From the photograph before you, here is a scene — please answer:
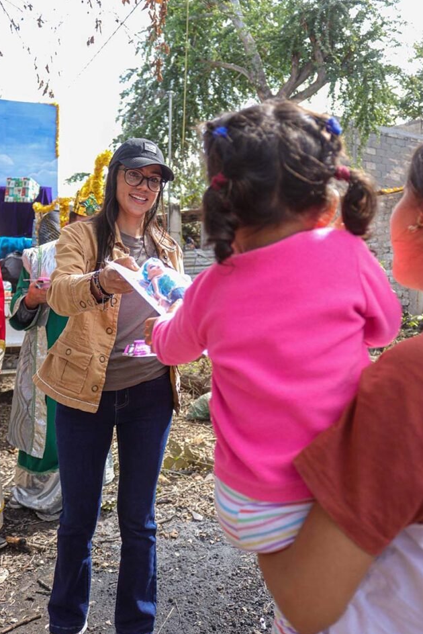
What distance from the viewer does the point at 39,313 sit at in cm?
374

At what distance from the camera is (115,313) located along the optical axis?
2220 mm

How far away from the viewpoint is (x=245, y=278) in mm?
1030

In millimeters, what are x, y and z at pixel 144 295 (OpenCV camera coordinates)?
(-205, -66, 1677)

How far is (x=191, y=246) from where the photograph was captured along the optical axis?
11959mm

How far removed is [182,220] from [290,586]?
1180cm

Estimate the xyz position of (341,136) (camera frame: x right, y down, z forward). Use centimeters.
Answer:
(26, -35, 108)

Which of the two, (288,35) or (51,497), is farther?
(288,35)

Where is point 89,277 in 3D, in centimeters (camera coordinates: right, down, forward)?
(-44, -14, 201)

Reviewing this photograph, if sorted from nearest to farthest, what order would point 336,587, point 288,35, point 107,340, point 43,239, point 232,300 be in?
point 336,587
point 232,300
point 107,340
point 43,239
point 288,35

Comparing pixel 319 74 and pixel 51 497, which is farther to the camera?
pixel 319 74

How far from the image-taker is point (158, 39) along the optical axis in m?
3.70

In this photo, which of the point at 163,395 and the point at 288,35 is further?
the point at 288,35

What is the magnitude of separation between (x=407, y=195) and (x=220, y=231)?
0.36 metres

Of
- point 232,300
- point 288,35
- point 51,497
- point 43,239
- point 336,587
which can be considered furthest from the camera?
point 288,35

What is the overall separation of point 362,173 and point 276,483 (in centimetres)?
60

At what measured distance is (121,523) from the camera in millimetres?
2247

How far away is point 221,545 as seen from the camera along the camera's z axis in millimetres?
3256

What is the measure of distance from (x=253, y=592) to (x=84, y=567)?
36.3 inches

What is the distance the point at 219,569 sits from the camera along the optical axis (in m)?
2.97

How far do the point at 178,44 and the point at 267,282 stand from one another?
17.1 metres

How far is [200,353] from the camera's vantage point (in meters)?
1.30

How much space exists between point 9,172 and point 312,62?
10914 mm
